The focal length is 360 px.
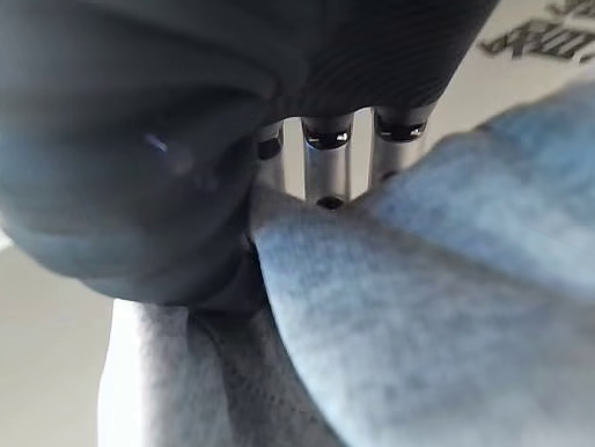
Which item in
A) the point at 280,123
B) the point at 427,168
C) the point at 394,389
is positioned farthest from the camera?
the point at 280,123

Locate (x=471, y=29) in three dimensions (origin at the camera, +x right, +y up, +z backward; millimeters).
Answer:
(35, 39, -76)

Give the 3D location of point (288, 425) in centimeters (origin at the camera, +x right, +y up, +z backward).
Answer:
(-0.2, -4.7, -8.5)

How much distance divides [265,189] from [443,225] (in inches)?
1.74

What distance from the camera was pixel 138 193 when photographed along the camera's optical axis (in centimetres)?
6.7

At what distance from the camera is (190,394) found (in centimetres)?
8.2

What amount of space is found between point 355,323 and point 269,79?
0.050 m

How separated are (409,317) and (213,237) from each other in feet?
0.149

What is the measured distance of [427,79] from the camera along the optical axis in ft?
0.283

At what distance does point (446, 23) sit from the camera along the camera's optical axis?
0.235 feet

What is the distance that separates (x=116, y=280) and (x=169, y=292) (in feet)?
0.041

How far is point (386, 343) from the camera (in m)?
0.068

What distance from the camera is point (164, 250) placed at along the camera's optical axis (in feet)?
0.260

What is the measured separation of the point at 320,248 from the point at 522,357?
0.133 ft

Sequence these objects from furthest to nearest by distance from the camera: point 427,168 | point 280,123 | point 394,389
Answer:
point 280,123
point 427,168
point 394,389

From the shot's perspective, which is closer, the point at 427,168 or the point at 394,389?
the point at 394,389

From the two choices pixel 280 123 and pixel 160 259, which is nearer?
pixel 160 259

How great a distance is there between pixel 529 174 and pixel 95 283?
0.097m

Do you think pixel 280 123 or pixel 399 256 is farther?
pixel 280 123

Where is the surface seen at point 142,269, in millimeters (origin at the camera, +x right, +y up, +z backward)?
(-35, -10, -80)

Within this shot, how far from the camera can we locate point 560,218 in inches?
2.77

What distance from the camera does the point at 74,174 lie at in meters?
0.061

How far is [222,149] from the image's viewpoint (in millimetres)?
73
